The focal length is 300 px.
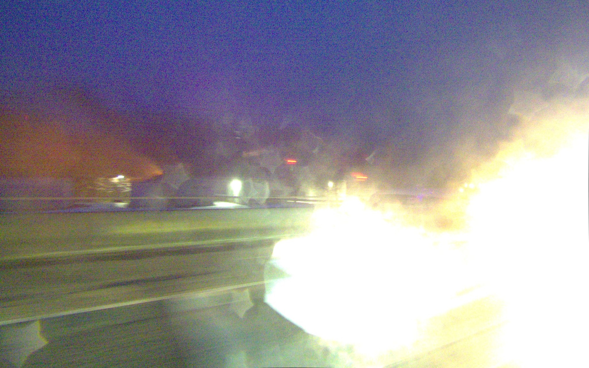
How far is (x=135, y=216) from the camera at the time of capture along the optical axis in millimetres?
6896

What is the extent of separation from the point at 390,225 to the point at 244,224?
4.54m

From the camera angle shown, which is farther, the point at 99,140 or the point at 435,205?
the point at 99,140

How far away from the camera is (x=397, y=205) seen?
4475 mm

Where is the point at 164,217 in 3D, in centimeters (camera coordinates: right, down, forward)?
(-315, 72, 721)

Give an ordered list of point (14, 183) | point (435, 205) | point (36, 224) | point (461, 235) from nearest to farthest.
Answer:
point (461, 235) < point (435, 205) < point (36, 224) < point (14, 183)

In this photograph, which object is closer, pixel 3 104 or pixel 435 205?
pixel 435 205

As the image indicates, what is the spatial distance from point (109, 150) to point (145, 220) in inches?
1554

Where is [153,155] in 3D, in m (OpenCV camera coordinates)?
(-19.79, -4.04, 41.79)

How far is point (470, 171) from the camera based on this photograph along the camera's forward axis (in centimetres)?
5857

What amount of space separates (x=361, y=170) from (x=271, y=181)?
55290 mm

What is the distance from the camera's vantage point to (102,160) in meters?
41.1

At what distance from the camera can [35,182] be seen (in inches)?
1115

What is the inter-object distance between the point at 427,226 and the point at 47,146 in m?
45.5

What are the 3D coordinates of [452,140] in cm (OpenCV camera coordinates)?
(860, -241, 1670)

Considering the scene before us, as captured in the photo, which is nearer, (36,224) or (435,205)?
(435,205)

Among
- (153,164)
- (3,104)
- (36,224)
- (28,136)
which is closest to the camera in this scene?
(36,224)

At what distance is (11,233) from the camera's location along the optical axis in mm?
5855

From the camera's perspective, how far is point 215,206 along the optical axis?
7.79 meters

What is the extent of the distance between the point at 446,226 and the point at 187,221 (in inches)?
237

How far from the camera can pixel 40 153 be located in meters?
34.4

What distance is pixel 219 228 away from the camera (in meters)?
7.81

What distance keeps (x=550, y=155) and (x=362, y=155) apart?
601 centimetres
